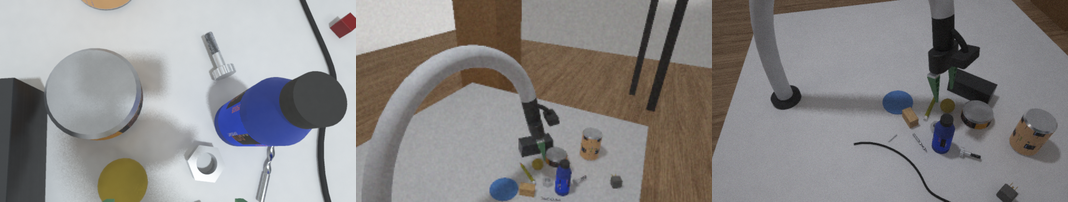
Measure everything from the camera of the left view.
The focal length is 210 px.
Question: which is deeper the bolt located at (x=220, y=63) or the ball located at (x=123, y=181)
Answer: bolt

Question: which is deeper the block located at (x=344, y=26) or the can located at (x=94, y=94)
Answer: block

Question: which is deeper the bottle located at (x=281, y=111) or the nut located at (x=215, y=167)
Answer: nut

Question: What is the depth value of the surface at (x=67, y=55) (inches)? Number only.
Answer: 9.0

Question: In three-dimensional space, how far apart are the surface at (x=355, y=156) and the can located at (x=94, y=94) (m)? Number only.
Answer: 0.283

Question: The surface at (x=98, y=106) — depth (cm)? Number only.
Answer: 18.5

